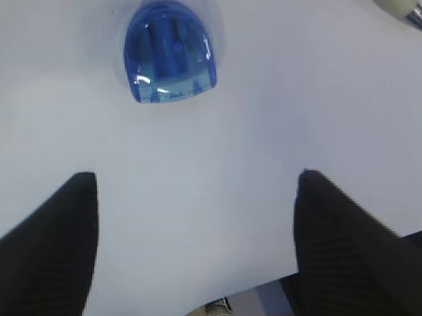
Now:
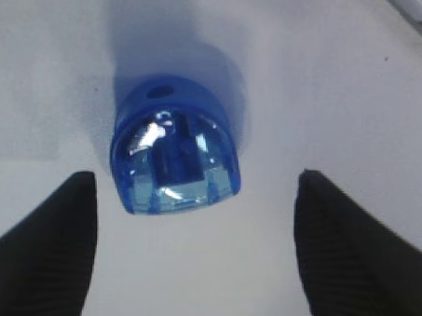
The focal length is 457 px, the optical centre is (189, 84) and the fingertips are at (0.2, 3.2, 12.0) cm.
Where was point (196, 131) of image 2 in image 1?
[184, 35]
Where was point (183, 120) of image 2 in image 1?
[175, 25]
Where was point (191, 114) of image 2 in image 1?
[181, 19]
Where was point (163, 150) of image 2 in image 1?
[161, 49]
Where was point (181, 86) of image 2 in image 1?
[173, 5]
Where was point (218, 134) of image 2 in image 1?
[200, 38]
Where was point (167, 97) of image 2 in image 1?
[163, 9]
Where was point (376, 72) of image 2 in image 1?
out of view
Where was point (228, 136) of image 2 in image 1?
[208, 42]
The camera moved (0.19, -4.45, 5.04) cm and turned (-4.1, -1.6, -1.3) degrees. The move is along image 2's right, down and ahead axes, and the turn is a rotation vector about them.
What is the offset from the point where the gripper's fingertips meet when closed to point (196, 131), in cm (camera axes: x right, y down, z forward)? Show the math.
Same point in image 1: (184, 35)
Lens distortion: small
Without the rotation = (184, 35) rotated by (4.1, 1.6, 1.3) degrees = (198, 2)
Disparity in y = 2 - 131 = -129 px
Pixels from centre = 2 - 84 = -82 px
Depth = (focal length * move down - pixels from centre * move ahead) / disparity = (457 * (-4.45) - (-82) * 5.04) / (-129) = (-2033.65 - (-413.28)) / (-129) = -1620.37 / (-129) = 12.6 cm
Right of the camera = (x - centre x) * depth / focal length = (196 - 189) * 12.6 / 457 = 0.2 cm
Down from the camera = (y - centre y) * depth / focal length = (131 - 84) * 12.6 / 457 = 1.3 cm
Offset = (right, down, depth) - fingertips = (0.2, 1.3, 12.6) - (0.2, 3.2, 12.0) = (0.0, -1.9, 0.6) cm
Between the fingers? maybe
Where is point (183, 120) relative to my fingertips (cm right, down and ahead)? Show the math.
Same point in image 1: (175, 25)
Lens distortion: small
Without the rotation = (175, 25) rotated by (4.1, 1.6, 1.3) degrees = (189, -9)
Disparity in y = -9 - 120 = -129 px
Pixels from centre = -9 - 84 = -93 px
Depth = (focal length * move down - pixels from centre * move ahead) / disparity = (457 * (-4.45) - (-93) * 5.04) / (-129) = (-2033.65 - (-468.72)) / (-129) = -1564.93 / (-129) = 12.1 cm
Right of the camera = (x - centre x) * depth / focal length = (183 - 189) * 12.1 / 457 = -0.2 cm
Down from the camera = (y - centre y) * depth / focal length = (120 - 84) * 12.1 / 457 = 1.0 cm
Offset = (right, down, depth) - fingertips = (-0.2, 1.0, 12.1) - (0.2, 3.2, 12.0) = (-0.4, -2.2, 0.1) cm
Between the fingers? no
